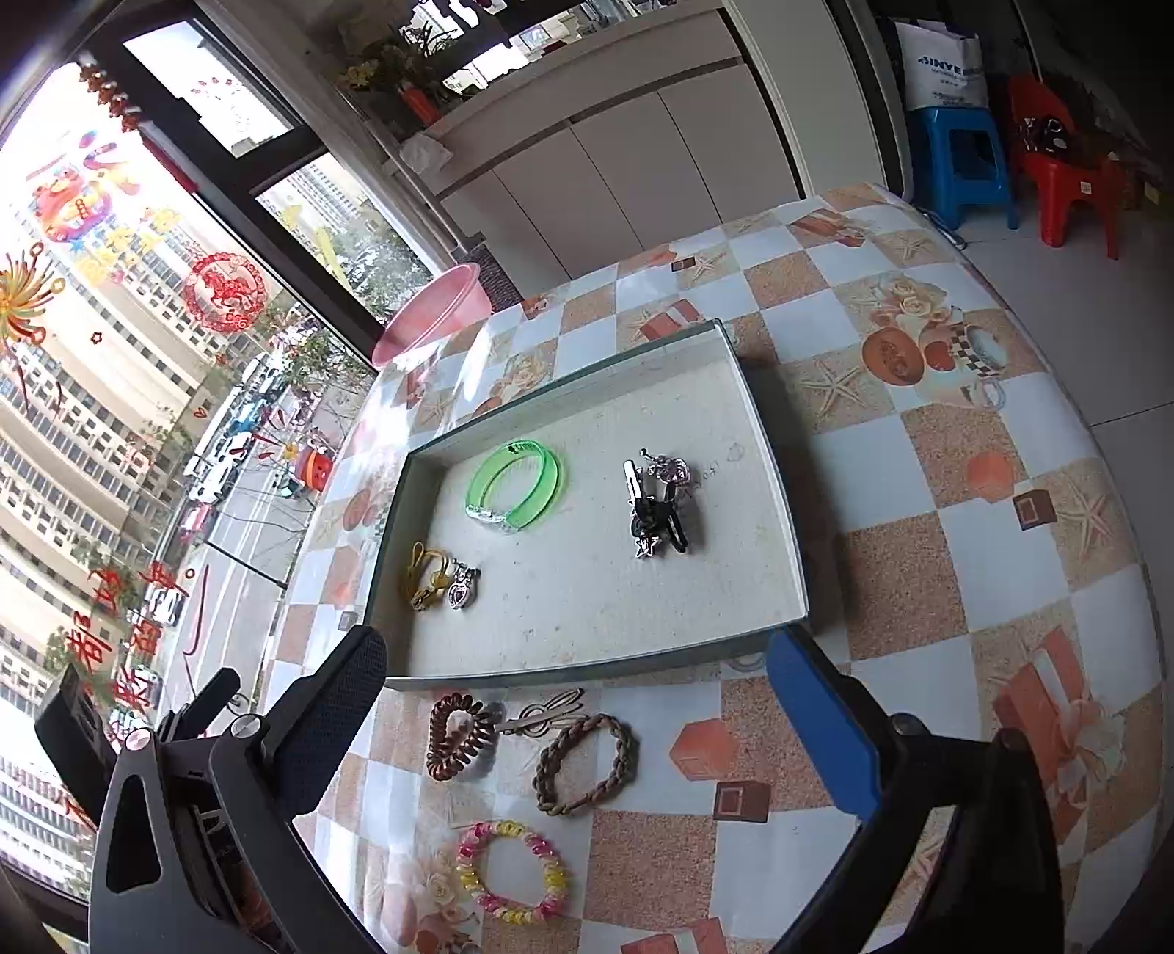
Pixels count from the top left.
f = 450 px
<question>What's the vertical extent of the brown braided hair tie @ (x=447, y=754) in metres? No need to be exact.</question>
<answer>Roughly 0.02 m</answer>
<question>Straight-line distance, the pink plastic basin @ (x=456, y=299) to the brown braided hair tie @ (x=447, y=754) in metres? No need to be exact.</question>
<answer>Roughly 1.00 m</answer>
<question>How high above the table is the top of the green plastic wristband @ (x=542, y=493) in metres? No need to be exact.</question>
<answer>Roughly 0.02 m</answer>
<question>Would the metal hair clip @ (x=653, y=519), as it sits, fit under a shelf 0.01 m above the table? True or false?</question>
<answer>False</answer>
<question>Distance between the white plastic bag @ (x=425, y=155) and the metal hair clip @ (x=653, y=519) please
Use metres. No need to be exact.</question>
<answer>Roughly 1.46 m</answer>
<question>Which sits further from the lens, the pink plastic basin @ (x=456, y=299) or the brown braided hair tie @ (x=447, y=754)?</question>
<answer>The pink plastic basin</answer>
